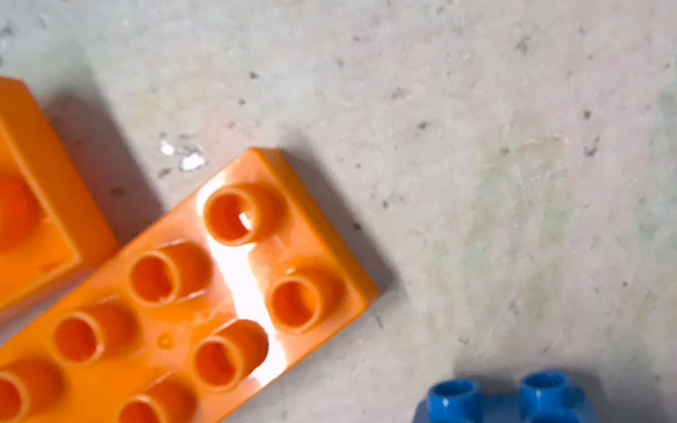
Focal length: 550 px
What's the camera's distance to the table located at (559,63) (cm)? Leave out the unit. 9.2
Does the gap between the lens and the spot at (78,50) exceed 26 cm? No
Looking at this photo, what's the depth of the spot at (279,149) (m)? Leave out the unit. 0.107
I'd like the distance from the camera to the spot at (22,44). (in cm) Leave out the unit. 12.0
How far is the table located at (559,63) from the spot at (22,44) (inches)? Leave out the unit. 3.8
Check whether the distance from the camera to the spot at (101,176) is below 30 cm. Yes
